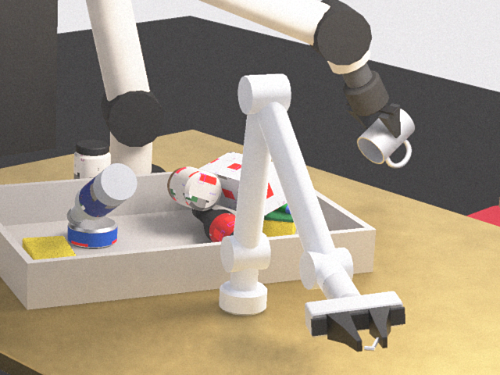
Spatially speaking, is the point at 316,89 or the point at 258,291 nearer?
the point at 258,291

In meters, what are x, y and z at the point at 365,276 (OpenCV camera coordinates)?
(0.192, 0.148, 2.636)

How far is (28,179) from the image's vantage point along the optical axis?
306.5 cm

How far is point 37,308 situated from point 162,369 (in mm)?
291

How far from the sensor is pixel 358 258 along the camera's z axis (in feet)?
8.655

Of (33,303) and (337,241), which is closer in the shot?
(33,303)

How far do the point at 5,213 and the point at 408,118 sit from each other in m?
0.837

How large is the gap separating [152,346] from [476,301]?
56.3 cm

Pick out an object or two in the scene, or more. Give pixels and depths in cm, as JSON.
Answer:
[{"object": "mug", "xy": [385, 142], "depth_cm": 308.2}, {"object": "can", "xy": [93, 233], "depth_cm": 267.3}]

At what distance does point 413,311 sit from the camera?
2.493 metres

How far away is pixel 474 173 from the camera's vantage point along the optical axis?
6.288 meters

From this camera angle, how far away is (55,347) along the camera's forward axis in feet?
7.493

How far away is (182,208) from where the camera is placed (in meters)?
2.914

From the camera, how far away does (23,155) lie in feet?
20.338

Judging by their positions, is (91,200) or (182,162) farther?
(182,162)

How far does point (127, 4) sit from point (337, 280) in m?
0.908

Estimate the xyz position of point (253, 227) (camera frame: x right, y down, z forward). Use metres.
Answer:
(0.005, 0.061, 2.403)

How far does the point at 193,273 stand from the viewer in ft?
8.254
